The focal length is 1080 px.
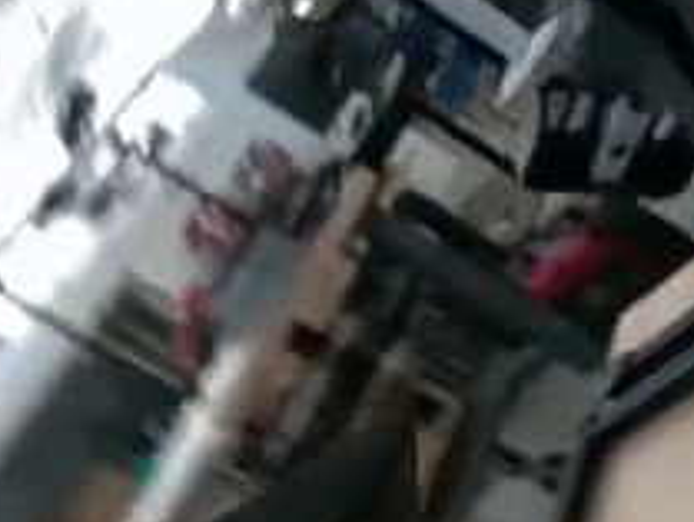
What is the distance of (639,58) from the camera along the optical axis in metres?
0.261

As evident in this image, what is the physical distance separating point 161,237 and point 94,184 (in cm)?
34.8

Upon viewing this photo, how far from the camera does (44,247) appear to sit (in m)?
4.584

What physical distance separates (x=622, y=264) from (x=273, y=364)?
3.782 feet

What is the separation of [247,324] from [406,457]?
2.254 m

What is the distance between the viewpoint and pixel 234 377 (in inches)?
87.01

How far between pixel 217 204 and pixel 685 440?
3991 millimetres

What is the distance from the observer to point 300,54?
4767 mm

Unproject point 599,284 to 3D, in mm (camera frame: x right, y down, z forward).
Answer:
(714, 66, 2978)

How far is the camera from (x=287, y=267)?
7.681 feet

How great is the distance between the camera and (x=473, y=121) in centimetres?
469.6

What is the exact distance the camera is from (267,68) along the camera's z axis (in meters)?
4.762

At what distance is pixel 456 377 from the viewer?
121.92 inches

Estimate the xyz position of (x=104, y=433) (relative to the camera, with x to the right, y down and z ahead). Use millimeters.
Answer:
(-916, 671, 4391)

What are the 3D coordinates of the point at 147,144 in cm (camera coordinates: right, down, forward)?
(-80.5, -48.3, 469.3)

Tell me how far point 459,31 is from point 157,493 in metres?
2.332

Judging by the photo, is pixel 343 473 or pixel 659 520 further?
pixel 659 520

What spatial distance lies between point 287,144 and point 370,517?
465.8 cm

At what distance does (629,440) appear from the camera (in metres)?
0.864
